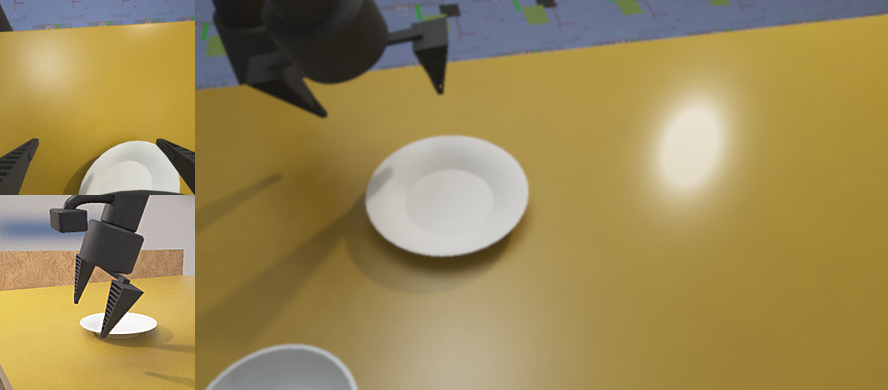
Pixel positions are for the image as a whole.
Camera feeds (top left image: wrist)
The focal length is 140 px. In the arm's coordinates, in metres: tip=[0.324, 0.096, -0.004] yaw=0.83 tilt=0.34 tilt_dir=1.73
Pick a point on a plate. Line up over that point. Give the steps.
Plate: at (130, 171)
Going straight down, the gripper lands at: (83, 129)
Error right in the image ≈ 0.066 m
Error up in the image ≈ -0.059 m
Image right, in the arm's axes = (cos(yaw), sin(yaw)) = (cos(0.83), sin(0.83)) = (0.675, 0.738)
Image up, in the arm's axes = (-sin(yaw), cos(yaw)) = (-0.738, 0.675)
Move = error right × image right + error up × image up = 0.066 × (0.675, 0.738) + (-0.059) × (-0.738, 0.675) = (0.088, 0.009) m
New position = tip + move = (0.324, 0.096) + (0.088, 0.009) = (0.412, 0.105) m
Distance to move = √(0.088² + 0.009²) = 0.088 m
Lined up before the move (within 0.02 m)? 0.088 ≥ 0.02, so no
